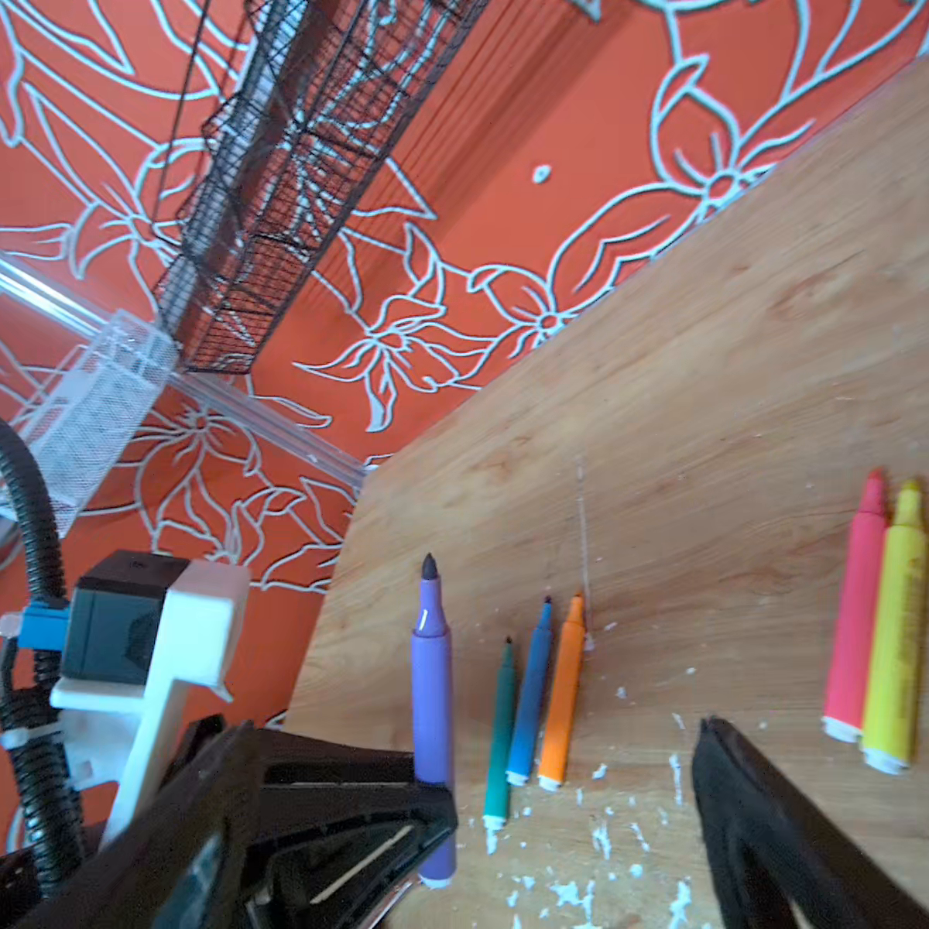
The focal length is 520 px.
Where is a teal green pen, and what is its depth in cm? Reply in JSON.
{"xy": [498, 795], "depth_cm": 35.9}
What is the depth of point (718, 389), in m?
0.385
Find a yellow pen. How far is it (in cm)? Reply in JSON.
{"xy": [890, 718], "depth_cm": 21.2}
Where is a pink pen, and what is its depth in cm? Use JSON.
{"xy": [869, 524], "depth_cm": 25.2}
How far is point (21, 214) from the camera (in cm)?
68.3
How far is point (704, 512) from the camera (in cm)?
34.6
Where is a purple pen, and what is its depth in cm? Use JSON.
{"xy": [430, 633], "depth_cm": 18.7}
